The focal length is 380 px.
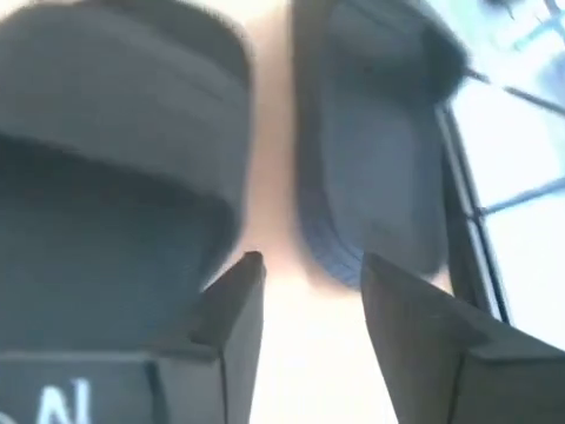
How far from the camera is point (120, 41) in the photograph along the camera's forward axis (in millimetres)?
165

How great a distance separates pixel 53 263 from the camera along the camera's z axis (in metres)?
0.131

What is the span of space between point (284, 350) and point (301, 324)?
1.5 cm

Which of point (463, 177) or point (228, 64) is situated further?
point (463, 177)

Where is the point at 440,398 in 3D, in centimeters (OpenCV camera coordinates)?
(2.8, 3.3, 6.8)

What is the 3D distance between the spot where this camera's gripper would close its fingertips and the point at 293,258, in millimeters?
74

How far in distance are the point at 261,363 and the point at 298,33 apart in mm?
196

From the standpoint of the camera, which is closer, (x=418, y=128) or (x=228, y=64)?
(x=228, y=64)

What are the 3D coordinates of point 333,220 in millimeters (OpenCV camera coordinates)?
(26, 5, 199)

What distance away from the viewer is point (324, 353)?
0.565 ft

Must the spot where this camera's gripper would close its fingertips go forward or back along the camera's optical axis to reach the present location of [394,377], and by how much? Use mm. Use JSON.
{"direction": "back", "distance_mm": 23}

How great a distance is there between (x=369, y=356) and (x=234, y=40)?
0.570 ft

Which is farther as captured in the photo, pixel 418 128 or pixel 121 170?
pixel 418 128

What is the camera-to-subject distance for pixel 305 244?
0.190 meters

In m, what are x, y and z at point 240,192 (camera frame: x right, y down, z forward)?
(-0.019, -0.009, 0.172)

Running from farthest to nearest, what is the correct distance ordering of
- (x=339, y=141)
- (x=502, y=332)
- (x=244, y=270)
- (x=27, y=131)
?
(x=339, y=141) > (x=27, y=131) > (x=244, y=270) > (x=502, y=332)

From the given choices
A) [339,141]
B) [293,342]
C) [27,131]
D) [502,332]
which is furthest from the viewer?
[339,141]

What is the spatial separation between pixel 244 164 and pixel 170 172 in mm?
37

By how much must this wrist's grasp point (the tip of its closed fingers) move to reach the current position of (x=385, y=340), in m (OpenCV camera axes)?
(0.018, 0.011, -0.019)

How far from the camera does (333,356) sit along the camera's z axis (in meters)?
0.174

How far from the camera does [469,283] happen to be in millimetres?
224

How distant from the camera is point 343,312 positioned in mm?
186

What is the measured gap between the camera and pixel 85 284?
13.3cm

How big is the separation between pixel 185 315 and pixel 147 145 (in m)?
0.102

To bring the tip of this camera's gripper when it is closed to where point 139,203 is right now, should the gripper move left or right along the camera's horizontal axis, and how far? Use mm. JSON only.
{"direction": "left", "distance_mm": 63}

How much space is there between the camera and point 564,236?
1.948m

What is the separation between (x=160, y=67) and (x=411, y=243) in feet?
0.530
